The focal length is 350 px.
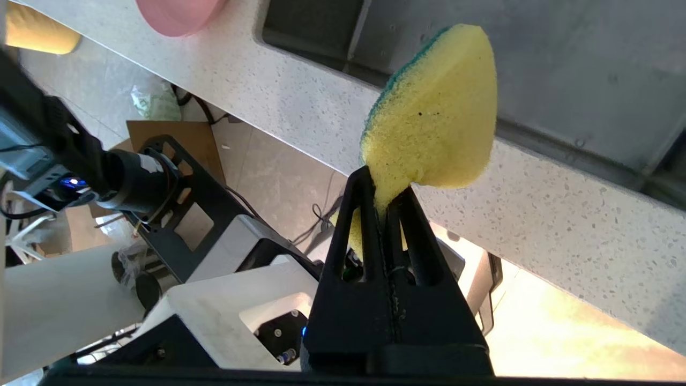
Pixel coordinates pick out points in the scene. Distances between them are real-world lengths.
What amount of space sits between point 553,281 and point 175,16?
1.819 feet

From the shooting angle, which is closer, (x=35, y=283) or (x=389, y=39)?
(x=389, y=39)

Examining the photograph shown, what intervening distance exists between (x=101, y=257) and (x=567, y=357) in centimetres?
215.8

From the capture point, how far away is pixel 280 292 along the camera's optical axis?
371mm

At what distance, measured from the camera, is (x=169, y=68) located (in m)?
0.514

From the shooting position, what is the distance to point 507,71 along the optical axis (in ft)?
1.577

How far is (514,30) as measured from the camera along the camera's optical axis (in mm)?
469

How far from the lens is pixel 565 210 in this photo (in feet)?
0.963

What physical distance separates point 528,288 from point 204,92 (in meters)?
1.131

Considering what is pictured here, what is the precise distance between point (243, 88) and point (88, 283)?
1.823 metres

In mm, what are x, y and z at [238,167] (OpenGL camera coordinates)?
(-515, 134, -1689)

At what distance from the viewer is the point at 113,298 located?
1729mm

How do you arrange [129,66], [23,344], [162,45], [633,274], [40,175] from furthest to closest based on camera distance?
[129,66] → [23,344] → [162,45] → [40,175] → [633,274]

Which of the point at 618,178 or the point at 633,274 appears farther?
the point at 618,178

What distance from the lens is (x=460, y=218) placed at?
339 mm

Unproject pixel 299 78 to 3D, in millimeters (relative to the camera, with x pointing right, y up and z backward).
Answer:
(-53, 137, -405)

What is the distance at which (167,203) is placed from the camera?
53.1cm
